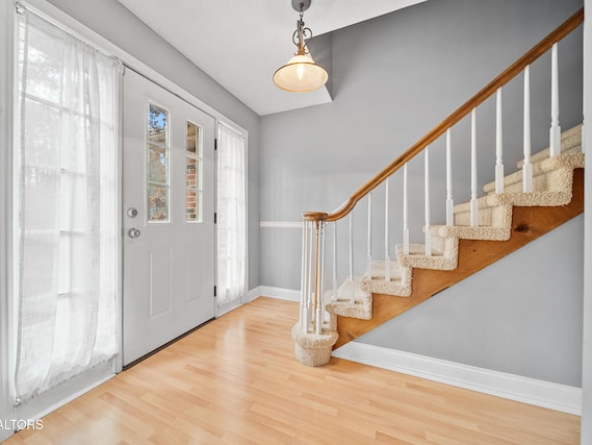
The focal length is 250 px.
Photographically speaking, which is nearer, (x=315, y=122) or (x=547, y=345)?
(x=547, y=345)

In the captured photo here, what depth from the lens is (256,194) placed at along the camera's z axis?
3405mm

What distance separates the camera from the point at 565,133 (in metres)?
1.94

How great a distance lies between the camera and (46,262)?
1.23 m

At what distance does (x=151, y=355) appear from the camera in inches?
72.8

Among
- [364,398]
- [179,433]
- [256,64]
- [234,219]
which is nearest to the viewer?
[179,433]

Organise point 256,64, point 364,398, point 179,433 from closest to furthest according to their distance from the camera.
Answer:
point 179,433, point 364,398, point 256,64

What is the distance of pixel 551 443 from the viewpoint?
127cm

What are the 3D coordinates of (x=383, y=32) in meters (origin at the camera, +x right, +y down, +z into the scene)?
(0.96, -2.12, 2.83)

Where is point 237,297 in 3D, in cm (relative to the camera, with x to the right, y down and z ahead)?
(-73, 92, 296)

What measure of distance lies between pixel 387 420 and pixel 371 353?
535mm

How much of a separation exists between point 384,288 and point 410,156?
3.07 ft

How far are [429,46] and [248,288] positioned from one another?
3.40 metres

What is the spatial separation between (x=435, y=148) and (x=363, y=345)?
2.05 meters

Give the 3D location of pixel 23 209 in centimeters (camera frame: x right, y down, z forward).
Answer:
(-137, -6, 115)

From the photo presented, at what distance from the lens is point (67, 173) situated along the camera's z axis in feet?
4.40

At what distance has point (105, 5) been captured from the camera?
1522mm

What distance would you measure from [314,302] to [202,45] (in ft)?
7.59

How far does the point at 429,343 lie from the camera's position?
5.76ft

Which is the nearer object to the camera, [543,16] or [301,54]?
[301,54]

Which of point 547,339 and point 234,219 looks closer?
point 547,339

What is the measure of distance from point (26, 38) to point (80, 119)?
39 centimetres

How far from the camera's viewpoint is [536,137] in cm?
234
